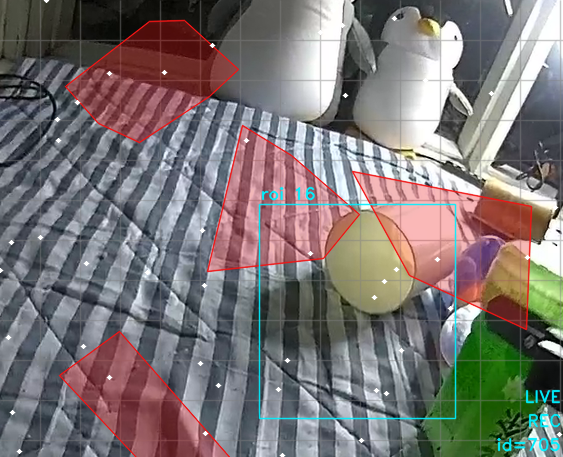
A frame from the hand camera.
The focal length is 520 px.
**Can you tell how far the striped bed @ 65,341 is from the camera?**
26.2 centimeters

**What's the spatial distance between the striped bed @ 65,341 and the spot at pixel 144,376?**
5.0 centimeters

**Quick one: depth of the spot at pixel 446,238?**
36.9 centimeters

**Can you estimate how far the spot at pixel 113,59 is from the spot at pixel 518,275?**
67.0 centimeters

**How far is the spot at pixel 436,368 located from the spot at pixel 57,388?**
24.2 centimeters

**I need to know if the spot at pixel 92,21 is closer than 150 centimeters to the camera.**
yes

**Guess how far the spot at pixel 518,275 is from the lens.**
22.2 centimeters

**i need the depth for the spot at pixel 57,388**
23.5 centimeters

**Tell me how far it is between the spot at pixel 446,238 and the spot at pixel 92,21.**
64.8 centimeters

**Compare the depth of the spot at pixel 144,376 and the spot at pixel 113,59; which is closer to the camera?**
the spot at pixel 144,376

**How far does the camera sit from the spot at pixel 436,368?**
33.3 centimeters

